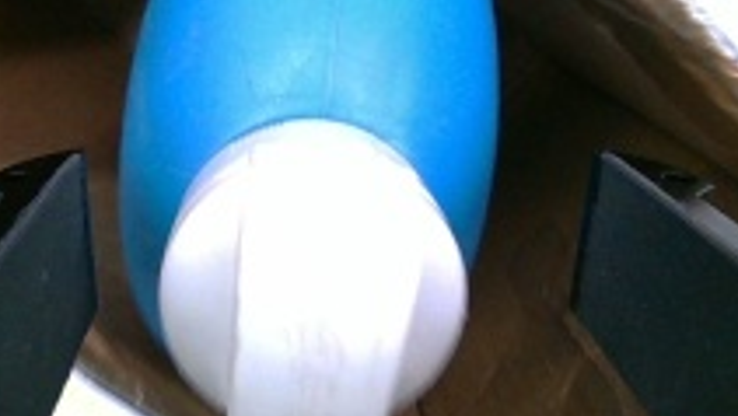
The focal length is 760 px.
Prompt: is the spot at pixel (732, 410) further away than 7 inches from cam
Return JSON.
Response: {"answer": false}

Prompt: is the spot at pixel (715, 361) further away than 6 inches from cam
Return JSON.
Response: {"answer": false}

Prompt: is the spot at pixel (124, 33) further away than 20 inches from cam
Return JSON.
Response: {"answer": false}

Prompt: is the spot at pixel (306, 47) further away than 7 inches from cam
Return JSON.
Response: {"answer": false}

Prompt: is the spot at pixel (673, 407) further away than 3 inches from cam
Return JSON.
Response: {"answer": true}

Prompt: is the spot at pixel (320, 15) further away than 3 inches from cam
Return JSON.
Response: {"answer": true}

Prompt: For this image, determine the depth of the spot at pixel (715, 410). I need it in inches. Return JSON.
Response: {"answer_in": 3.4}

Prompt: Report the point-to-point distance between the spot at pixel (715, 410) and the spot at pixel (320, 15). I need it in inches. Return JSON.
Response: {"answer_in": 3.1}

